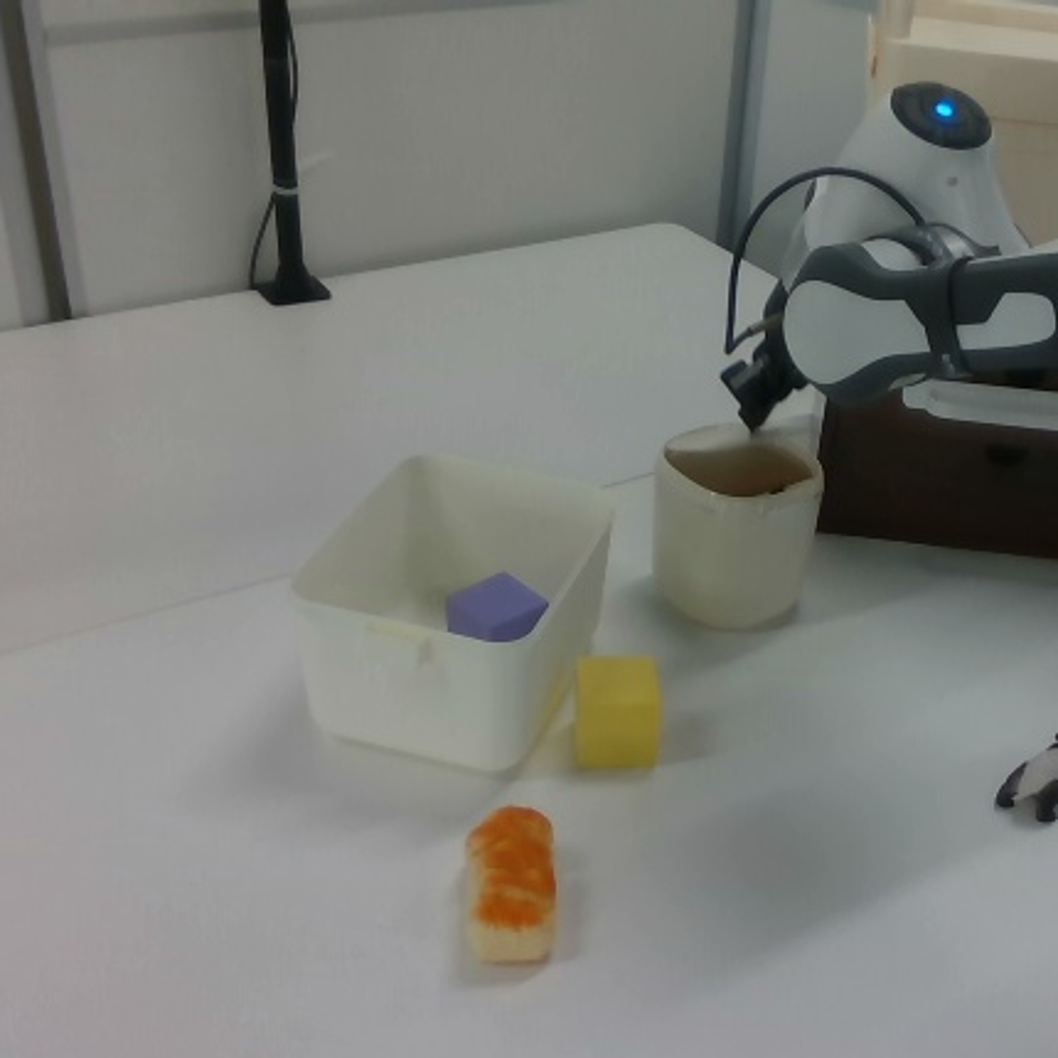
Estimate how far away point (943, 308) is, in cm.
86.0
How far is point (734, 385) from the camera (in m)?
1.156
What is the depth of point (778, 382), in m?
1.183
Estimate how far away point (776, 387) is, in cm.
118.9
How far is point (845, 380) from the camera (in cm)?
93.6
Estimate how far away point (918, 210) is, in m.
0.976
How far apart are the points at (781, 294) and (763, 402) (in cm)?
12.4
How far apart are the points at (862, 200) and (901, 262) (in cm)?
8.3
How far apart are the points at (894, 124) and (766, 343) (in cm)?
23.1
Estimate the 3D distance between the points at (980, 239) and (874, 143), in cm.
9.2
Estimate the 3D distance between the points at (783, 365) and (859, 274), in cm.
25.5
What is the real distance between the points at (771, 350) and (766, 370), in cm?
1.7
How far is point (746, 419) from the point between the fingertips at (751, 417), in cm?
2.0
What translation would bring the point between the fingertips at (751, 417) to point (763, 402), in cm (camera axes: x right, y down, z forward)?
0.8, -0.6, -4.8
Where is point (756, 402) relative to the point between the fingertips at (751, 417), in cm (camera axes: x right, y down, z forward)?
0.2, -0.4, -6.8
